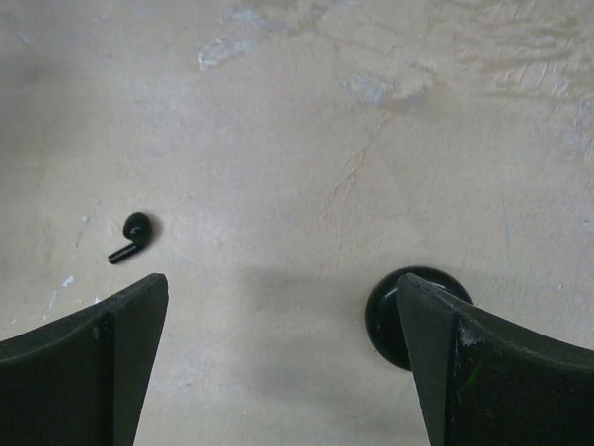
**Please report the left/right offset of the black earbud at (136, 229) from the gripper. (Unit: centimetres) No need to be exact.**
8 centimetres left

